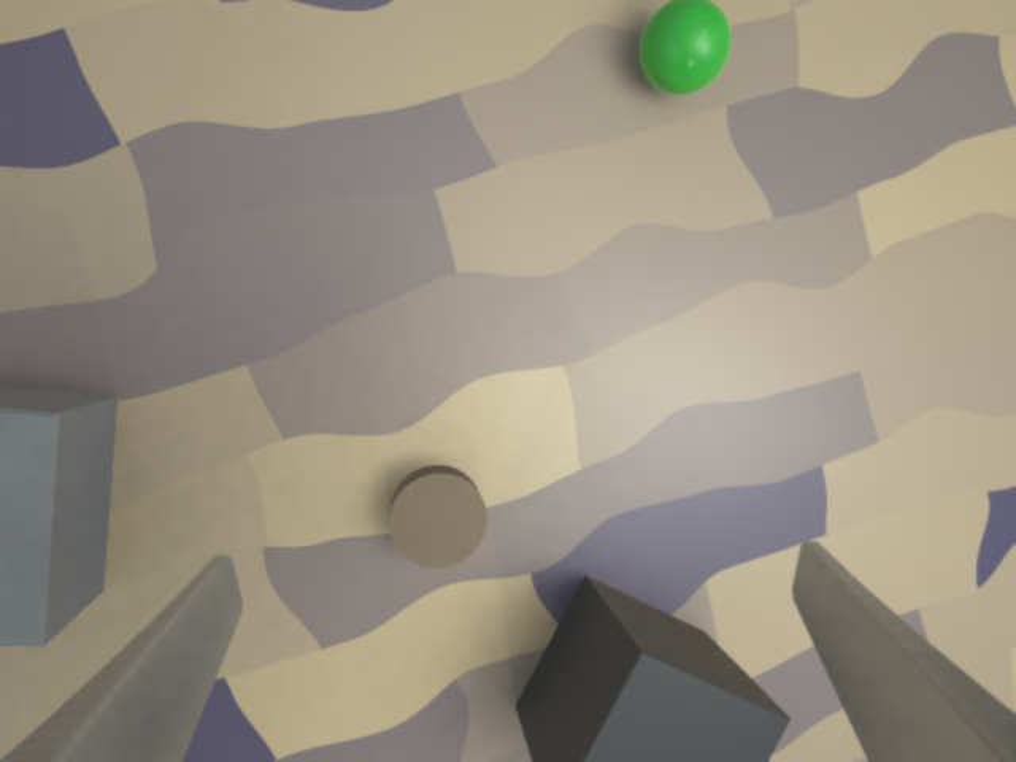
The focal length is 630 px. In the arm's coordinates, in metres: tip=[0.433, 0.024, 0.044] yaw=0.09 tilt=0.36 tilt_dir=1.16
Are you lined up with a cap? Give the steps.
Cap: at (437, 516)
Going straight down, the gripper lands at: (461, 457)
Error right in the image ~ -0.008 m
Error up in the image ~ -0.015 m
Image right, in the arm's axes = (cos(yaw), sin(yaw)) = (cos(0.09), sin(0.09)) = (0.996, 0.090)
Image up, in the arm's axes = (-sin(yaw), cos(yaw)) = (-0.090, 0.996)
Move = error right * image right + error up * image up = -0.008 * (0.996, 0.090) + (-0.015) * (-0.090, 0.996) = (-0.007, -0.016) m
Target = tip + move = (0.433, 0.024) + (-0.007, -0.016) = (0.426, 0.008) m
Distance to move = sqrt((-0.007)**2 + (-0.016)**2) = 0.017 m
Lined up (within 0.02 m)? 0.017 < 0.02, so yes
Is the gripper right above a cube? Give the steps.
Cube: at (642, 689)
Going straight down, the gripper lands at: (461, 457)
Error right in the image ~ 0.041 m
Error up in the image ~ -0.054 m
Image right, in the arm's axes = (cos(yaw), sin(yaw)) = (cos(0.09), sin(0.09)) = (0.996, 0.090)
Image up, in the arm's axes = (-sin(yaw), cos(yaw)) = (-0.090, 0.996)
Move = error right * image right + error up * image up = 0.041 * (0.996, 0.090) + (-0.054) * (-0.090, 0.996) = (0.046, -0.050) m
Target = tip + move = (0.433, 0.024) + (0.046, -0.050) = (0.479, -0.026) m
Distance to move = sqrt(0.046**2 + (-0.050)**2) = 0.068 m
Lined up (within 0.02 m)? 0.068 >= 0.02, so no
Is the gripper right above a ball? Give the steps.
Ball: at (685, 46)
Going straight down, the gripper lands at: (461, 457)
Error right in the image ~ 0.066 m
Error up in the image ~ 0.121 m
Image right, in the arm's axes = (cos(yaw), sin(yaw)) = (cos(0.09), sin(0.09)) = (0.996, 0.090)
Image up, in the arm's axes = (-sin(yaw), cos(yaw)) = (-0.090, 0.996)
Move = error right * image right + error up * image up = 0.066 * (0.996, 0.090) + 0.121 * (-0.090, 0.996) = (0.055, 0.126) m
Target = tip + move = (0.433, 0.024) + (0.055, 0.126) = (0.488, 0.150) m
Distance to move = sqrt(0.055**2 + 0.126**2) = 0.137 m
Lined up (within 0.02 m)? 0.137 >= 0.02, so no
